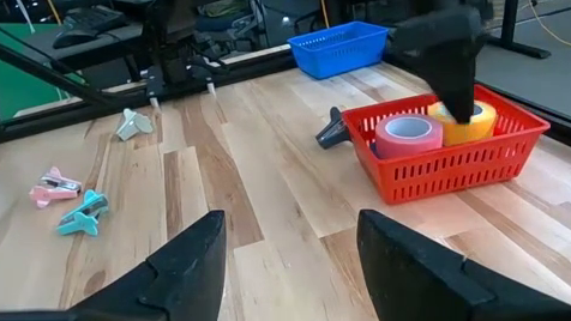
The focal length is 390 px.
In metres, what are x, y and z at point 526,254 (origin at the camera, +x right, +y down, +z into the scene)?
(0.175, 0.069, 0.297)

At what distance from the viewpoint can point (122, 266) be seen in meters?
0.344

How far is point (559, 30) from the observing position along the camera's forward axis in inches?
129.40

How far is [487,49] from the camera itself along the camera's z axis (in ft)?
10.581

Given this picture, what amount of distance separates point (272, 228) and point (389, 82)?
1.211ft

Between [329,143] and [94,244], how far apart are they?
28.1cm

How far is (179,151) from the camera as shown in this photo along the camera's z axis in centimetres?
52.7

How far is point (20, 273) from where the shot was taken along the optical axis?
35.3 cm

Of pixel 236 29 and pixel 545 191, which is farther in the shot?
pixel 236 29

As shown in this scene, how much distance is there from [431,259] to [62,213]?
1.507 ft

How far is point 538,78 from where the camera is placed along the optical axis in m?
2.602

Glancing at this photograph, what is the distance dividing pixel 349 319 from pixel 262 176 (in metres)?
0.207

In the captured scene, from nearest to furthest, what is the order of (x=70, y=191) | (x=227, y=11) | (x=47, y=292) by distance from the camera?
(x=47, y=292), (x=70, y=191), (x=227, y=11)

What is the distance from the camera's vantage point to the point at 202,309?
78mm

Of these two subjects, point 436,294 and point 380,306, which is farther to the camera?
point 380,306

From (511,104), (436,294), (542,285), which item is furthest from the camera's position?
(511,104)

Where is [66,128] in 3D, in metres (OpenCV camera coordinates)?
(-0.396, -0.058, 0.675)

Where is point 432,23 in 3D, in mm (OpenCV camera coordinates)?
(101, -95, 277)

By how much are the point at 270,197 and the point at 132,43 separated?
0.834 m

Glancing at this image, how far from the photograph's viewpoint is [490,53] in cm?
316.4

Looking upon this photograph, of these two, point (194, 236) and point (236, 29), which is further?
point (236, 29)

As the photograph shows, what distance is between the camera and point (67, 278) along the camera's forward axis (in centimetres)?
34.0

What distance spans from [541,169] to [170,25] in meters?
0.553
